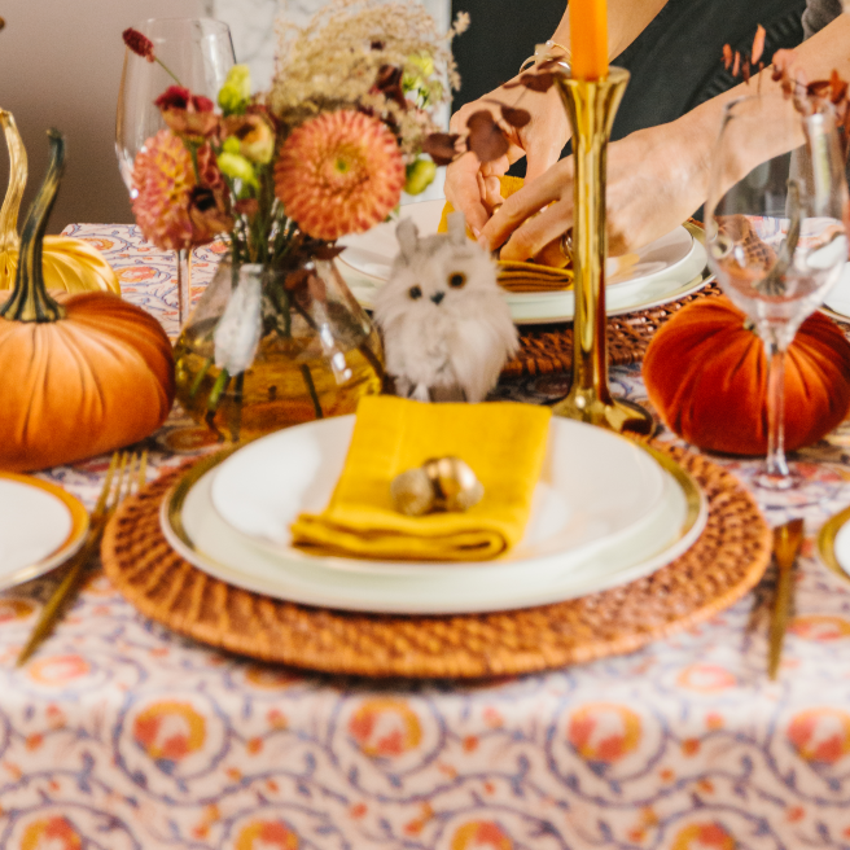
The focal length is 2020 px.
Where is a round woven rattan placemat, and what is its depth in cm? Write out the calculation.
Location: (441, 635)
Endpoints: (139, 609), (759, 577)
Apparent size = √((759 - 139)² + (609 - 577)²) = 621 px
Physical size ≈ 31.8 cm
Distance from the camera = focal length × physical size / apparent size = 2020 × 31.8 / 621 = 103.4 cm
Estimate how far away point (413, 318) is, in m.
1.253
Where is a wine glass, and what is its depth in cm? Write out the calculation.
Location: (776, 239)
Endpoints: (763, 101), (776, 489)
Apparent size = √((776 - 763)² + (489 - 101)²) = 388 px
Physical size ≈ 22.5 cm
Distance from the camera = focal length × physical size / apparent size = 2020 × 22.5 / 388 = 117.1 cm
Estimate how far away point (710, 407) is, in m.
1.241
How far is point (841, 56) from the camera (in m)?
1.490
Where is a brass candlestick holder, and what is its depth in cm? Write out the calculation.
Location: (594, 255)
Endpoints: (588, 79), (604, 428)
Apparent size = √((604 - 588)² + (428 - 79)²) = 349 px
Physical size ≈ 21.5 cm
Distance from the camera = focal length × physical size / apparent size = 2020 × 21.5 / 349 = 124.4 cm
